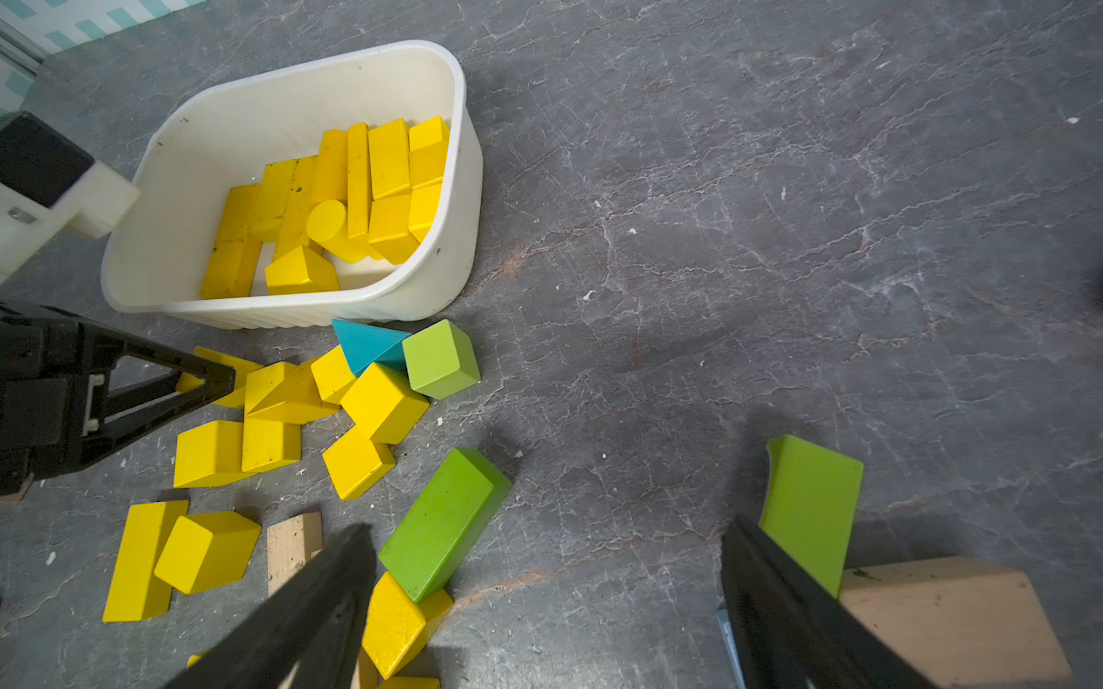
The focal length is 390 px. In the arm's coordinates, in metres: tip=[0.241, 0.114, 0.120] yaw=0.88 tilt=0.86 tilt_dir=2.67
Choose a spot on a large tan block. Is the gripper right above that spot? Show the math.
Large tan block: at (950, 620)
Spot straight below the gripper: (597, 523)
Error right in the image ≈ 0.124 m
Error up in the image ≈ -0.025 m
Image right, in the arm's axes = (cos(yaw), sin(yaw)) = (cos(0.88), sin(0.88)) = (0.637, 0.771)
Image up, in the arm's axes = (-sin(yaw), cos(yaw)) = (-0.771, 0.637)
Move = error right × image right + error up × image up = 0.124 × (0.637, 0.771) + (-0.025) × (-0.771, 0.637) = (0.098, 0.080) m
Goal = tip + move = (0.241, 0.114) + (0.098, 0.080) = (0.339, 0.194) m
Distance to move = √(0.098² + 0.080²) = 0.127 m
Lined up (within 0.02 m)? 0.127 ≥ 0.02, so no
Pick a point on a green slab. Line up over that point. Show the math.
Green slab: at (810, 507)
Spot straight below the gripper: (597, 523)
Error right in the image ≈ 0.087 m
Error up in the image ≈ 0.009 m
Image right, in the arm's axes = (cos(yaw), sin(yaw)) = (cos(0.88), sin(0.88)) = (0.637, 0.771)
Image up, in the arm's axes = (-sin(yaw), cos(yaw)) = (-0.771, 0.637)
Move = error right × image right + error up × image up = 0.087 × (0.637, 0.771) + 0.009 × (-0.771, 0.637) = (0.048, 0.073) m
Goal = tip + move = (0.241, 0.114) + (0.048, 0.073) = (0.289, 0.187) m
Distance to move = √(0.048² + 0.073²) = 0.087 m
Lined up before the move (within 0.02 m)? 0.087 ≥ 0.02, so no
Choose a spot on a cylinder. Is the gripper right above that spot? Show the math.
Cylinder: at (327, 229)
Spot straight below the gripper: (597, 523)
Error right in the image ≈ -0.167 m
Error up in the image ≈ 0.164 m
Image right, in the arm's axes = (cos(yaw), sin(yaw)) = (cos(0.88), sin(0.88)) = (0.637, 0.771)
Image up, in the arm's axes = (-sin(yaw), cos(yaw)) = (-0.771, 0.637)
Move = error right × image right + error up × image up = -0.167 × (0.637, 0.771) + 0.164 × (-0.771, 0.637) = (-0.233, -0.024) m
Goal = tip + move = (0.241, 0.114) + (-0.233, -0.024) = (0.008, 0.090) m
Distance to move = √((-0.233)² + (-0.024)²) = 0.234 m
Lined up (within 0.02 m)? 0.234 ≥ 0.02, so no
